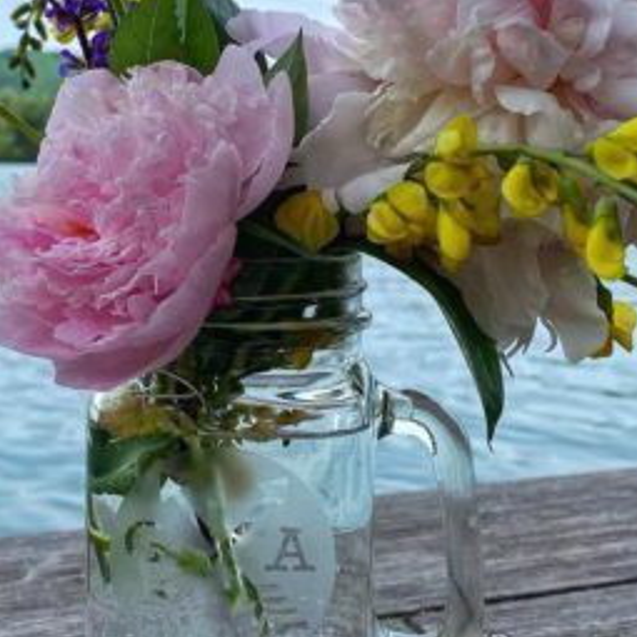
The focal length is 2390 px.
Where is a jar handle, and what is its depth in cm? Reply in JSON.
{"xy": [458, 548], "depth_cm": 60.9}
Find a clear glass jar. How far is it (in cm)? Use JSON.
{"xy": [261, 540], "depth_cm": 57.8}
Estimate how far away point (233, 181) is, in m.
0.540
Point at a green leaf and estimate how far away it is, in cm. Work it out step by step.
Pixel: (460, 333)
Opposite edges: (370, 243), (503, 410)
Size in pixels = sqrt((503 - 370)**2 + (410 - 243)**2) = 213 px
Physical size ~ 4.9 cm
Depth = focal length * physical size / size in pixels = 2390 * 4.9 / 213 = 55.0 cm
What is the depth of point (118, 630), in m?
0.594
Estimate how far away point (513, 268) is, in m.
0.550
